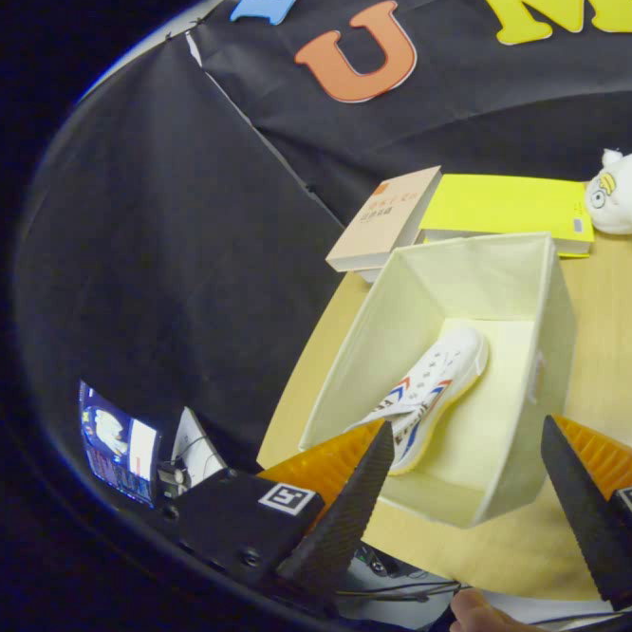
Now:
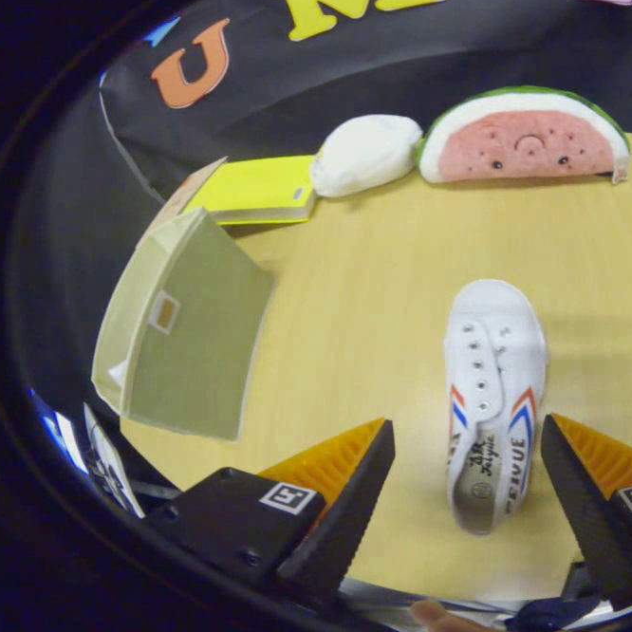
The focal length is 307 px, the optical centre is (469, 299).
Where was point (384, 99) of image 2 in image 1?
[621, 128]
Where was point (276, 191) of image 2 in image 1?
[543, 218]
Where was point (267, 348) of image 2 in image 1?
[594, 397]
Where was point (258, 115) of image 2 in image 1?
[471, 121]
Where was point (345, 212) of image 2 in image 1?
out of view
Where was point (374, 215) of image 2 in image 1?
out of view
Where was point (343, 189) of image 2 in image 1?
out of view
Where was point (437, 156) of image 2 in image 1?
out of view
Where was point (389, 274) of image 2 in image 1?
out of view
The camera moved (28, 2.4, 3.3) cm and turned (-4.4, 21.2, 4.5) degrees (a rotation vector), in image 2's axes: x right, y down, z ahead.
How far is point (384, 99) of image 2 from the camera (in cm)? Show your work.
Match in image 1: (621, 128)
Lens distortion: too large to triangulate
Depth by eye ≈ 50.6 cm
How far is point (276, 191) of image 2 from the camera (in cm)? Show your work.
Match in image 1: (543, 218)
Lens distortion: too large to triangulate
Depth by eye ≈ 42.0 cm
